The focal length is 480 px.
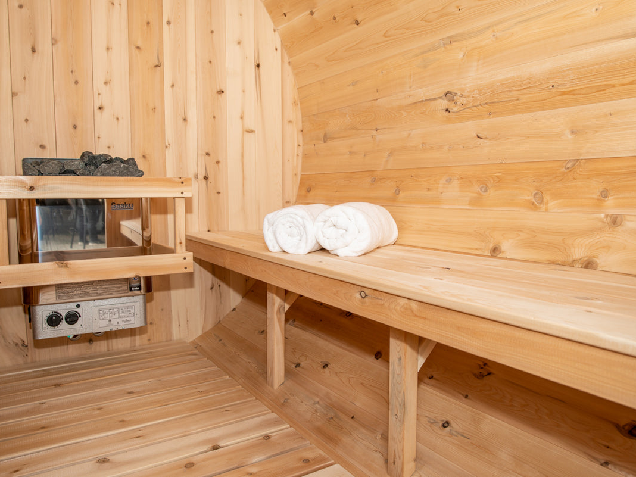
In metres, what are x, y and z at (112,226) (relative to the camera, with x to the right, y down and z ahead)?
(-0.86, -0.05, 2.01)

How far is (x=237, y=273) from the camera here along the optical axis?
2.74m

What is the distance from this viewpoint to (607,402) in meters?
1.22

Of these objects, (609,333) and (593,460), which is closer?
(609,333)

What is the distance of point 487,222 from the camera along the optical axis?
1.64 metres

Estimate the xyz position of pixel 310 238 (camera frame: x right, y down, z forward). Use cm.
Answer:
(-3, 0, 169)

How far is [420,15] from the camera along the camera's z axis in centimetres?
182

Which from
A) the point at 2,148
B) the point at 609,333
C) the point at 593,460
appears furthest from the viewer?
the point at 2,148

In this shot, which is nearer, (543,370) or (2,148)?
(543,370)

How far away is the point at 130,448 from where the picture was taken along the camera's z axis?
1.48m

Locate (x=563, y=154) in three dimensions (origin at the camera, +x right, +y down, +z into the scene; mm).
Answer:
(722, -247, 1428)

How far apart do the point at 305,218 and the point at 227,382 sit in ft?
2.64

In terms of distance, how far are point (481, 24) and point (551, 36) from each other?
10.4 inches

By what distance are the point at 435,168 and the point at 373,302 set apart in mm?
796

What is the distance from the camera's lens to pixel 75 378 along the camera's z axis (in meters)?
2.02

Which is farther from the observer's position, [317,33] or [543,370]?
[317,33]

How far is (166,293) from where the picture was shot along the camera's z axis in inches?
98.5

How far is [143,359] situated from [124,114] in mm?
1180

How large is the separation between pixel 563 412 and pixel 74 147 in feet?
7.15

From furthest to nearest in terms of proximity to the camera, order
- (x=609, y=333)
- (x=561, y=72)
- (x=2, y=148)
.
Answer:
1. (x=2, y=148)
2. (x=561, y=72)
3. (x=609, y=333)

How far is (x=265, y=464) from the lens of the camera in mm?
1417

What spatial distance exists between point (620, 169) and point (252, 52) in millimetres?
1933

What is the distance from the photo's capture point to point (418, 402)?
61.0 inches
